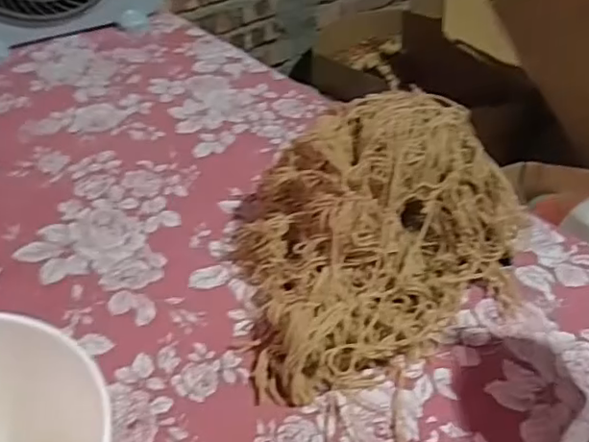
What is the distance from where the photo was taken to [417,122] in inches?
18.80

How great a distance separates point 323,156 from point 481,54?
2.183 ft

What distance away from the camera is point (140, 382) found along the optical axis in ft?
1.45

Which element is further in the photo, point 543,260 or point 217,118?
point 217,118

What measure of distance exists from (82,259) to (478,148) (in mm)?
356

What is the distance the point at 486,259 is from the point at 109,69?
56.8 cm

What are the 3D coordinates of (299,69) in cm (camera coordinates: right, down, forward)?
(1.3, -40.1, 160.3)

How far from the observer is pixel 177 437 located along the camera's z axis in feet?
1.34

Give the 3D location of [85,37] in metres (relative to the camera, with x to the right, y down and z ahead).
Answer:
(-0.310, -0.273, 0.906)

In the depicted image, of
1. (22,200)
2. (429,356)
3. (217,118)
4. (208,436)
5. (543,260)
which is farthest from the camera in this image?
(217,118)

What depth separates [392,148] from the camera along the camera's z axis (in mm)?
468

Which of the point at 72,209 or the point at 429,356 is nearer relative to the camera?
the point at 429,356

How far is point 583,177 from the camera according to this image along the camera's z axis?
1.04 metres

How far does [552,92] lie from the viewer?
1149mm

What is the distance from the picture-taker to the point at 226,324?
48.4 cm

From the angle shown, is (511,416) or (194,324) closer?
(511,416)

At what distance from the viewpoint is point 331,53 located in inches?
64.21

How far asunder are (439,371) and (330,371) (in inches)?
3.31

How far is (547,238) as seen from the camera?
57.0cm

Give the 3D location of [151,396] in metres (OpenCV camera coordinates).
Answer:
(-0.101, 0.124, 0.435)

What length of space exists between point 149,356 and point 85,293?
0.09 metres

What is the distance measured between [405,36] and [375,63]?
0.490 ft

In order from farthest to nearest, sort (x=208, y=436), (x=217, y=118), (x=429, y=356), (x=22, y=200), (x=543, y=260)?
(x=217, y=118), (x=22, y=200), (x=543, y=260), (x=429, y=356), (x=208, y=436)
